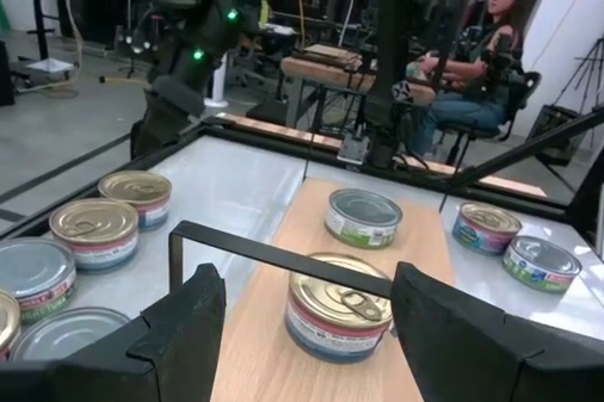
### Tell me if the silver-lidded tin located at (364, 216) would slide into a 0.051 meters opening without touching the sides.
No.

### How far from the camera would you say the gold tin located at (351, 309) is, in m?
0.286

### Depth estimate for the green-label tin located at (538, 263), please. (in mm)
515

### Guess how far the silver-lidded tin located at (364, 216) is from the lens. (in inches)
17.4

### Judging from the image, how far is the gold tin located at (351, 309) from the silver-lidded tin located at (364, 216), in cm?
17.6

